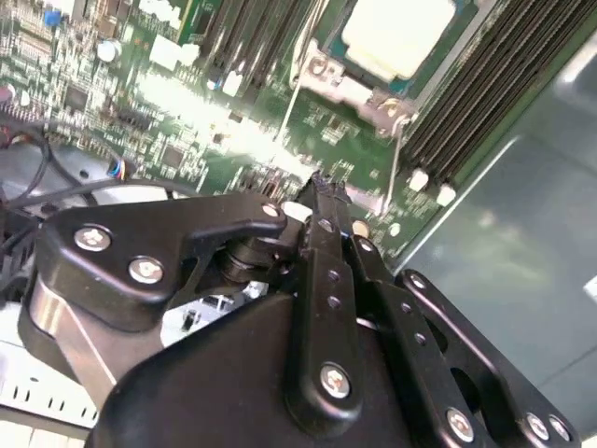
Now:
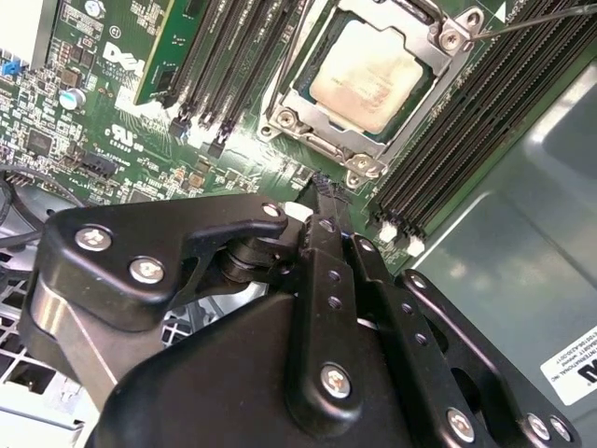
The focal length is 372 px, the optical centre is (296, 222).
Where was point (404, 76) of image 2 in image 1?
[435, 16]
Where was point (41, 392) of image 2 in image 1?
hidden
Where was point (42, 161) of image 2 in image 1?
[78, 118]
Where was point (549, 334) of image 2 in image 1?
[591, 256]
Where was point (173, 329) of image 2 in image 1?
hidden
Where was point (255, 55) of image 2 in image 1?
[288, 0]
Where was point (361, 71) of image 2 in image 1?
[393, 12]
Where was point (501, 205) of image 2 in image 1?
[532, 147]
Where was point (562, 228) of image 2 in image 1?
out of view
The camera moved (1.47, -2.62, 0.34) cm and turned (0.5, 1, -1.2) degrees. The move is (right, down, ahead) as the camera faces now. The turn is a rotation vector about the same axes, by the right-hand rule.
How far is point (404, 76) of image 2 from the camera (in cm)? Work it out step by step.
Same point in image 1: (435, 16)
Lens distortion: small
With the camera's turn undone = (435, 16) rotated by (-0.5, -1, 1.2) degrees = (431, 24)
Parallax in y = 24 − 76 = -52 px
Pixels from centre = 24 − 222 = -198 px
Depth = (focal length × move down − pixels from centre × move ahead) / parallax = (372 × (-2.62) − (-198) × 0.34) / (-52) = (-974.64 − (-67.32)) / (-52) = -907.32 / (-52) = 17.4 cm
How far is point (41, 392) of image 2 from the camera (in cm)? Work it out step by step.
Same point in image 1: hidden, so can't triangulate
Estimated depth ≈ 19.1 cm
